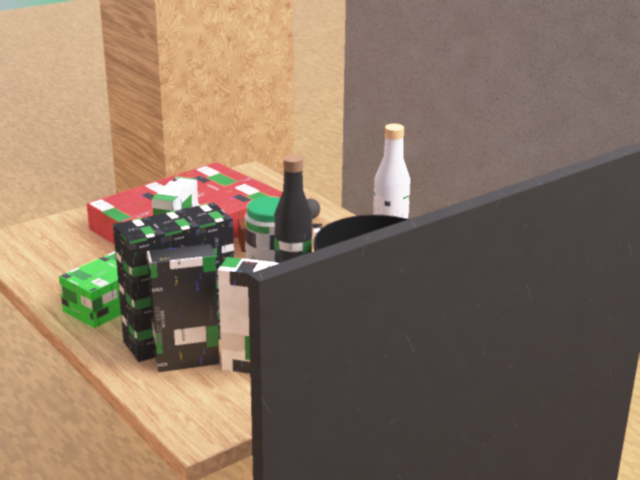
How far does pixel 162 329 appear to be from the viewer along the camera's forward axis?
1416 mm

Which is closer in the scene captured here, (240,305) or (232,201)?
(240,305)

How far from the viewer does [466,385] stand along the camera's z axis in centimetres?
123.7

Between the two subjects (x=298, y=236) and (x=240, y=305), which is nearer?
(x=240, y=305)

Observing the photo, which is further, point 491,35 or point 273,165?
point 273,165

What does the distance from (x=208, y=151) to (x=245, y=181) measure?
3.756ft

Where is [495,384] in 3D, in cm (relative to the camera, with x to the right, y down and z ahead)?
(21.9, 18.1, 127.4)

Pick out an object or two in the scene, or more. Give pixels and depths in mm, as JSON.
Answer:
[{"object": "bottle", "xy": [292, 214], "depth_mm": 1574}]

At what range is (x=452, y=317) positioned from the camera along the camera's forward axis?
117.1 centimetres

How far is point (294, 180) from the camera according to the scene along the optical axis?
156.1 cm

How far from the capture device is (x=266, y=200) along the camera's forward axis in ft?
5.605

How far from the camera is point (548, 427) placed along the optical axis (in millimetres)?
1391

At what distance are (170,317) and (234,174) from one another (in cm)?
59.7

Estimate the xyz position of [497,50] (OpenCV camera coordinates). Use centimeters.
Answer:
(32.3, -34.5, 185.7)

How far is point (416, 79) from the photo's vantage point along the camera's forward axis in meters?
2.055

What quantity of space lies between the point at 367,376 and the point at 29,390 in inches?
62.46

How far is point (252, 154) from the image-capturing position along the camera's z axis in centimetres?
315.3

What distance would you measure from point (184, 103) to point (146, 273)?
5.210ft
